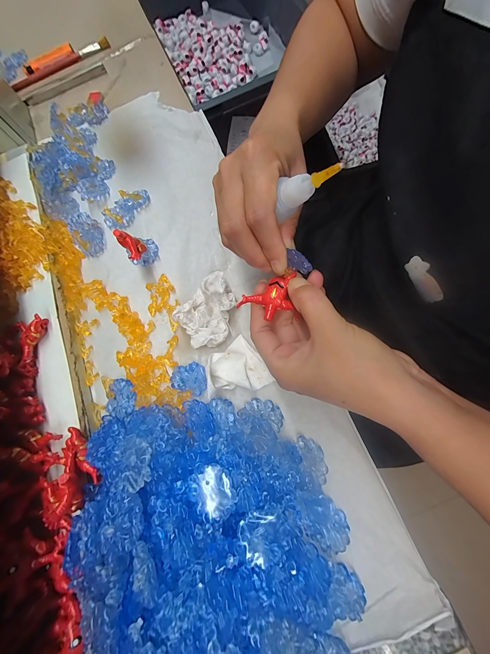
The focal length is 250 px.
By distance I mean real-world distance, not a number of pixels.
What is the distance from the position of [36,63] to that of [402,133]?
1.723 ft

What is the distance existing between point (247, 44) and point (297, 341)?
92.4cm

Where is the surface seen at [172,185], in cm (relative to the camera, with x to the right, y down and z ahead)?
(-8.7, -16.9, 30.1)

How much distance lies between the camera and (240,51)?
683 millimetres

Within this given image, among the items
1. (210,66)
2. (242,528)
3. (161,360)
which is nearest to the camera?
(242,528)

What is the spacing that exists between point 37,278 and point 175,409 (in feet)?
0.67

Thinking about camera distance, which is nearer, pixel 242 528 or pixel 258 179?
pixel 258 179

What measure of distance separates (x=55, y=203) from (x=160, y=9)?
88.1cm

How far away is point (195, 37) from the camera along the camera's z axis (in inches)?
26.96

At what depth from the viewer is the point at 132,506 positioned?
0.575ft

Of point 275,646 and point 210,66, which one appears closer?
point 275,646

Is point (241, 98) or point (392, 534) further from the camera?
point (241, 98)

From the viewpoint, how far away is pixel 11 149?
31.9cm

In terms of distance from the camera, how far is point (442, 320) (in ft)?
0.80

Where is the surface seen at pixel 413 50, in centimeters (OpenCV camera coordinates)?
(13.5, -22.1, 20.1)

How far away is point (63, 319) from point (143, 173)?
0.20 m

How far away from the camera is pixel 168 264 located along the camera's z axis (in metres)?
0.27

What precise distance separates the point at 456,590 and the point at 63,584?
1.21 meters

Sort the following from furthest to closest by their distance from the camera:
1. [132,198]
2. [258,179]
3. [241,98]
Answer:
[241,98] > [132,198] > [258,179]

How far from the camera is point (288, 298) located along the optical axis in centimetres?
17.8

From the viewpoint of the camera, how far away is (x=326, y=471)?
0.20m

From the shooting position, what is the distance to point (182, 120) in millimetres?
326

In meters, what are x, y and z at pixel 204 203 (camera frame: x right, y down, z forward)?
(-0.046, -0.139, 0.283)
